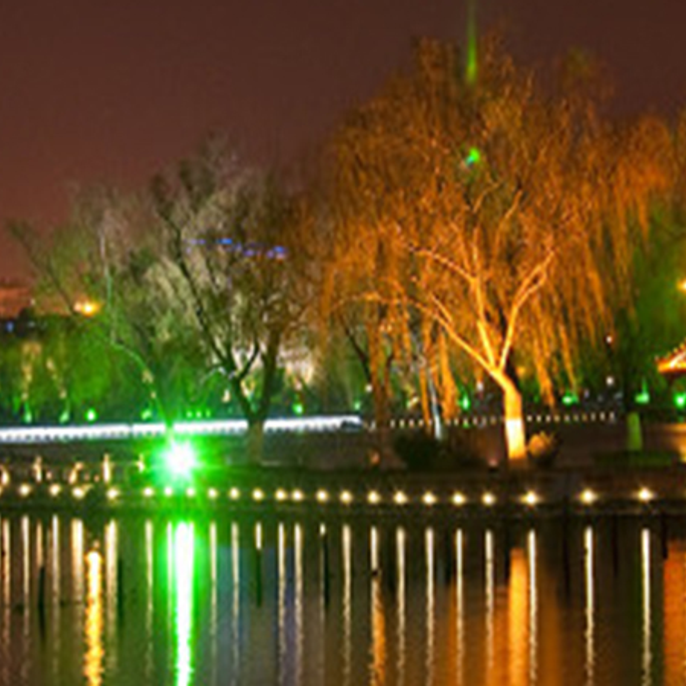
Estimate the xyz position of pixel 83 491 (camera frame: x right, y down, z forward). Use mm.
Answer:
(-7299, 4173, 68104)

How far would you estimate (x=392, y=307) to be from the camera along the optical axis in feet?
191

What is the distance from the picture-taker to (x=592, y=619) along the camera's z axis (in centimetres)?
3722

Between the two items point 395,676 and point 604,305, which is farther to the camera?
point 604,305

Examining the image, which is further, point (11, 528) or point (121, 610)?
point (11, 528)

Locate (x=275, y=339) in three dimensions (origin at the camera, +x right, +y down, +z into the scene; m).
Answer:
(-1.93, -0.11, 69.07)

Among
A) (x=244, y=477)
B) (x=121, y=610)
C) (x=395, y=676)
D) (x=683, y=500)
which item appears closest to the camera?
(x=395, y=676)

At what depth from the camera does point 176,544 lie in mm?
55462

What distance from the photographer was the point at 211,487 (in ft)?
210

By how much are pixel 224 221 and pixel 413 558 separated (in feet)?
80.0

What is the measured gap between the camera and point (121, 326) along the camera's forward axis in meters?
74.6

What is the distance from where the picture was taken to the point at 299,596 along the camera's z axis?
4239 cm

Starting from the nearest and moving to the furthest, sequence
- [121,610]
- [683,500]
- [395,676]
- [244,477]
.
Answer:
[395,676] < [121,610] < [683,500] < [244,477]

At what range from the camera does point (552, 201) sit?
186 feet

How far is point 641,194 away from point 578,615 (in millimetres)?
20633

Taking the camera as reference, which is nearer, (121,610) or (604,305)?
(121,610)

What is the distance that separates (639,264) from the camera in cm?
6709

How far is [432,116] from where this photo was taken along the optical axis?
56.7 metres

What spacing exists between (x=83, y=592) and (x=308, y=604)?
6.01 meters

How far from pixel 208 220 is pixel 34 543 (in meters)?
15.8

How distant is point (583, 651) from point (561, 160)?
2469 centimetres

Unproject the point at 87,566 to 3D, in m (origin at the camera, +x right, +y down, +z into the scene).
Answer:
(-5.39, 4.71, 51.16)

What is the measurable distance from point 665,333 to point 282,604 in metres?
31.3
